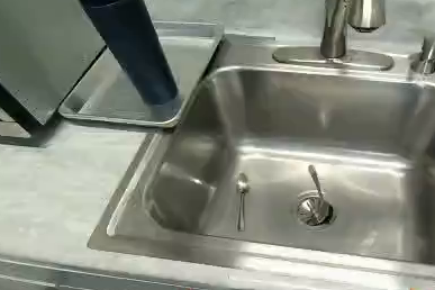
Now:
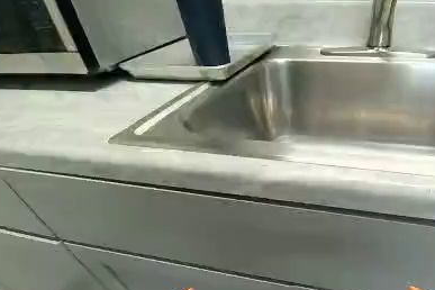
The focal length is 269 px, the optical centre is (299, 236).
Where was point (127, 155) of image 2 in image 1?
[110, 264]
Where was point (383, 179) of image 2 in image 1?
[318, 289]
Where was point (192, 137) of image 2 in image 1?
[162, 235]
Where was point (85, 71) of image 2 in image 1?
[28, 135]
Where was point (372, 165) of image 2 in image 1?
[311, 275]
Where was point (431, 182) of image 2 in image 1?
out of view
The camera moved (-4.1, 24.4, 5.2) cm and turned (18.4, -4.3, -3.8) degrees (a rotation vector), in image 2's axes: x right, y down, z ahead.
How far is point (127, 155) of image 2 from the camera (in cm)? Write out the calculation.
Same point in image 1: (110, 264)
Lens distortion: small
With the camera's turn undone = (110, 264) rotated by (-18.4, 4.3, 3.8) degrees = (121, 341)
Parallax in y = 341 - 155 = 186 px
Pixels from centre = 341 - 236 = 105 px
Depth = (focal length × move down - pixels from centre × move ahead) / parallax = (269 × 24.4 - 105 × 5.2) / 186 = (6563.6 - 546) / 186 = 6017.6 / 186 = 32.4 cm
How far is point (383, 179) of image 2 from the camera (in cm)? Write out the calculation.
Same point in image 1: (318, 289)
Lens distortion: small
With the camera's turn undone = (318, 289) rotated by (-18.4, 4.3, 3.8) degrees = (335, 391)
Parallax in y = 391 - 179 = 212 px
Pixels from centre = 391 - 236 = 155 px
Depth = (focal length × move down - pixels from centre × move ahead) / parallax = (269 × 24.4 - 155 × 5.2) / 212 = (6563.6 - 806) / 212 = 5757.6 / 212 = 27.2 cm
